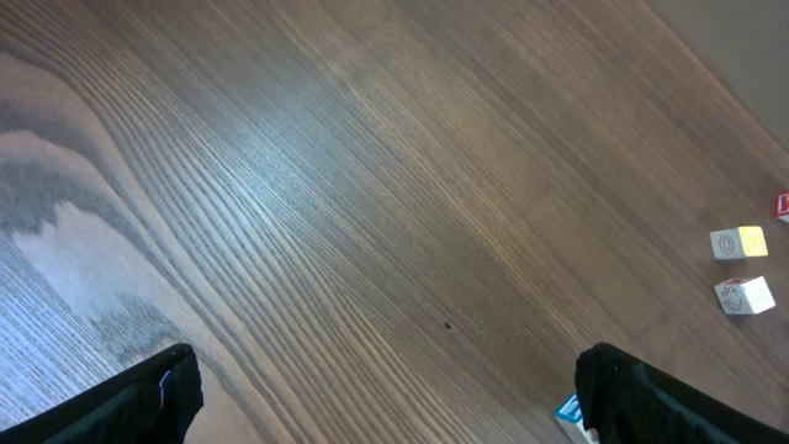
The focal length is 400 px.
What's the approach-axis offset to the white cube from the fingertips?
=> 24.2 cm along the approach axis.
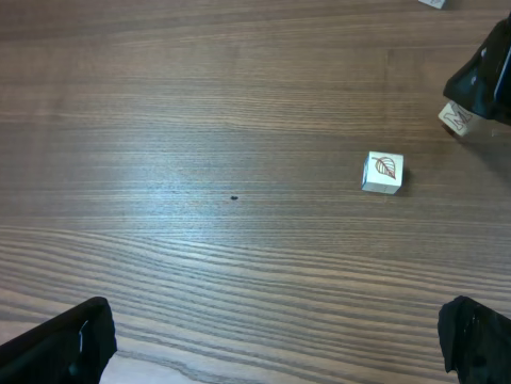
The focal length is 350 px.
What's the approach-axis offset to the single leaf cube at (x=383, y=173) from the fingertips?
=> 21.0 cm along the approach axis.
